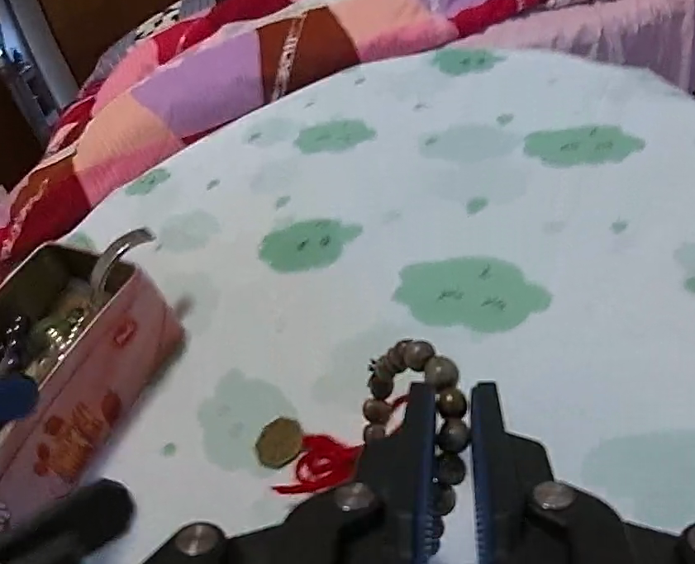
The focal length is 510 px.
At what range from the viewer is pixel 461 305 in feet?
0.706

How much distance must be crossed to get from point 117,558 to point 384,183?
25.0cm

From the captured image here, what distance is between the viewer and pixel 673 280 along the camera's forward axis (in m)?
0.176

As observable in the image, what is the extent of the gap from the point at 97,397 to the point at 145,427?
29 millimetres

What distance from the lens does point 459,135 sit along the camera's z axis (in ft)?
1.024

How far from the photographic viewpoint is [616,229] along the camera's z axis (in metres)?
0.209

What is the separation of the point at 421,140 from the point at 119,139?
714 mm

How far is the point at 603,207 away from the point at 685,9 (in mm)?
1050

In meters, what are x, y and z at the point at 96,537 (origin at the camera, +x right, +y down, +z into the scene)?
(-0.071, 0.067, 0.112)

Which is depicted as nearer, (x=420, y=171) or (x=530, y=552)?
(x=530, y=552)

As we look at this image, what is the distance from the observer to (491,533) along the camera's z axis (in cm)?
7.2

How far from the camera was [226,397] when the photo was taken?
0.229 meters

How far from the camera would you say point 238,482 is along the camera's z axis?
0.192 m

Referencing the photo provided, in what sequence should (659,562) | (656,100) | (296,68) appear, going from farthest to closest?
(296,68), (656,100), (659,562)

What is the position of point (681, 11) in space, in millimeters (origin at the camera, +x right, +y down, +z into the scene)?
(720, -619, 834)

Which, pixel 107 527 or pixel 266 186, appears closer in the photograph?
pixel 107 527

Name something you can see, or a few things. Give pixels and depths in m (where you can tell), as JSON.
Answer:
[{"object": "brass coin", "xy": [278, 441], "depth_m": 0.200}, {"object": "red tassel", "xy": [321, 463], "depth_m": 0.185}, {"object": "patchwork quilt", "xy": [336, 21], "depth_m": 0.883}, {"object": "brown bead bracelet", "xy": [449, 414]}]

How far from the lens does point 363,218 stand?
0.286 metres
